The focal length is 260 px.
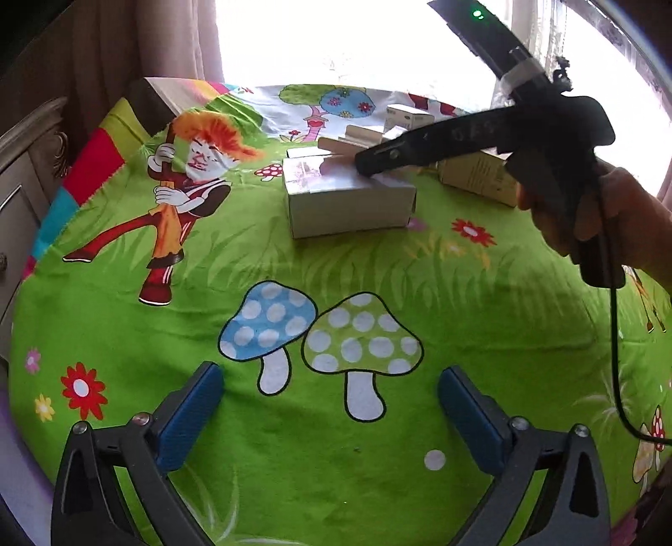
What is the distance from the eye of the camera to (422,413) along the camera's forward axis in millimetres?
101

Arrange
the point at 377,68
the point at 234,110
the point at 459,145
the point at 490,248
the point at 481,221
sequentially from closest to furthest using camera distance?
the point at 459,145 → the point at 490,248 → the point at 481,221 → the point at 234,110 → the point at 377,68

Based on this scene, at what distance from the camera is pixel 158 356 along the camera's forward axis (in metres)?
0.110

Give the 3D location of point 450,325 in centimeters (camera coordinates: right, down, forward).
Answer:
(6.6, 2.0, 13.2)

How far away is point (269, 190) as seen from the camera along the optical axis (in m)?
0.221

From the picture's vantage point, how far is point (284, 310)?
0.447 ft

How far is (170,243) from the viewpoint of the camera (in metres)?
0.171

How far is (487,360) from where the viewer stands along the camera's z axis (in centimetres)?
11.7

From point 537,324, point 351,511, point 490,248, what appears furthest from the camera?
point 490,248

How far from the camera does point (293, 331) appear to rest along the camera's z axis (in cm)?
12.8

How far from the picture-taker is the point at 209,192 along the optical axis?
0.221m

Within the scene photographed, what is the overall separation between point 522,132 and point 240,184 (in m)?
0.237

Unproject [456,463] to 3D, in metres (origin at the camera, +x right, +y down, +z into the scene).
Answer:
(0.055, 0.076, 0.084)

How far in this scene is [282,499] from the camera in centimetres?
7.7

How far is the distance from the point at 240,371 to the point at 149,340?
0.194 feet

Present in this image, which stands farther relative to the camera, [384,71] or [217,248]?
[384,71]

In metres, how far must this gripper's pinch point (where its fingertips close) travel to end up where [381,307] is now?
0.038

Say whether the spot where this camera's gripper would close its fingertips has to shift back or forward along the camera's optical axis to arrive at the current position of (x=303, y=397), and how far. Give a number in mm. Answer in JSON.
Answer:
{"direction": "back", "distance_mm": 25}

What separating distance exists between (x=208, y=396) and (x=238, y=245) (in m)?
0.109

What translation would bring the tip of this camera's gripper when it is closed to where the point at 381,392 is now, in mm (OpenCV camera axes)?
(22, 11, -23)

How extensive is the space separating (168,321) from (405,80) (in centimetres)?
55.5

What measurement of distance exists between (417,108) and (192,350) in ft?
1.687

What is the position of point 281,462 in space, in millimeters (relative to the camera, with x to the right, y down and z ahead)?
(-20, 70, 87)

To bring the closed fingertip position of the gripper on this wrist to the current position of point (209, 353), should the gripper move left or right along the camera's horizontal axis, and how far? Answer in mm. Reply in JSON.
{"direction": "left", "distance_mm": 61}

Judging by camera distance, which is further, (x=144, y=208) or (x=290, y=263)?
(x=144, y=208)

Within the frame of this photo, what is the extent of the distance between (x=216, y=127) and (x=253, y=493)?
0.354m
